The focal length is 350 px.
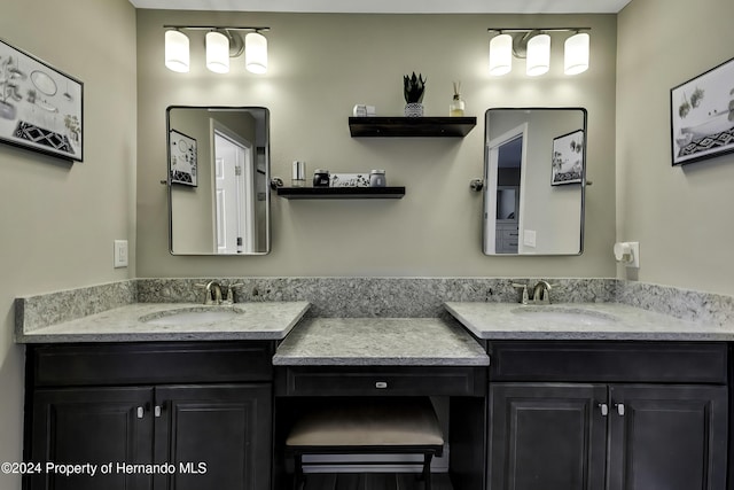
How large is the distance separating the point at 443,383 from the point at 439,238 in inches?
31.3

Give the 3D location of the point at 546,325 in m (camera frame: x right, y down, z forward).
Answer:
(0.67, 0.30, 1.30)

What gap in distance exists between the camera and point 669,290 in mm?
1480

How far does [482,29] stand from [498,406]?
1789mm

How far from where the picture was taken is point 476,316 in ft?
4.79

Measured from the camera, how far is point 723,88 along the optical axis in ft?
4.09

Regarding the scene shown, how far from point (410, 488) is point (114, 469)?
1.25 metres

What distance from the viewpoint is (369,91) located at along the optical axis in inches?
70.9

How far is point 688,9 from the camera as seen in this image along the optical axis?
1416 mm

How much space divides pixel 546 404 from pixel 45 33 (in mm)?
2245

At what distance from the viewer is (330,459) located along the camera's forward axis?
5.91 feet

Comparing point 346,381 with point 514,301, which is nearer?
point 346,381

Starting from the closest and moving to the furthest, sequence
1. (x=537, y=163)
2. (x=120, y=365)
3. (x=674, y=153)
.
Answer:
(x=120, y=365) → (x=674, y=153) → (x=537, y=163)

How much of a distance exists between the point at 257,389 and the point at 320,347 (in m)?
0.26

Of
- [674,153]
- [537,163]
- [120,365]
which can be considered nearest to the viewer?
[120,365]

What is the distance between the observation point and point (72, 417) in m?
1.18

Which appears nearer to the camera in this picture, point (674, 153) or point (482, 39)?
point (674, 153)

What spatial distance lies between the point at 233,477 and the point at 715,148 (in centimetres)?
210

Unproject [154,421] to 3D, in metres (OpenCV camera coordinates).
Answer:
(-0.73, 0.61, 1.19)

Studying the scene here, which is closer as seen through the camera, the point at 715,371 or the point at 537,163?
the point at 715,371

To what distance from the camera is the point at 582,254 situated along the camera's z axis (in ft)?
5.97

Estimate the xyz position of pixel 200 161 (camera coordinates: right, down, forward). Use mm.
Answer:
(-856, -429, 1774)

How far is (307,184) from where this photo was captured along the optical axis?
179cm
